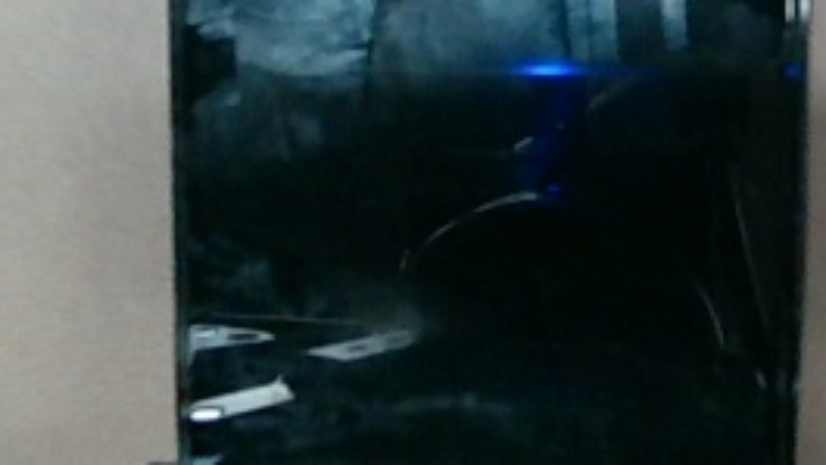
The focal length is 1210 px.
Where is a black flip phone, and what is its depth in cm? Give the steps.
Position in the image: (494, 60)
Edge pixels: (179, 325), (800, 315)
Span in the image = sqrt((800 - 179)^2 + (325 - 315)^2) = 621 px
Actual span: about 6.8 cm
Depth = focal length * actual span / span in the image = 1210 * 6.8 / 621 = 13.2 cm
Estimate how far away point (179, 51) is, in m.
0.131
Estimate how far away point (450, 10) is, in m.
0.127
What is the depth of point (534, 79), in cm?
12.7
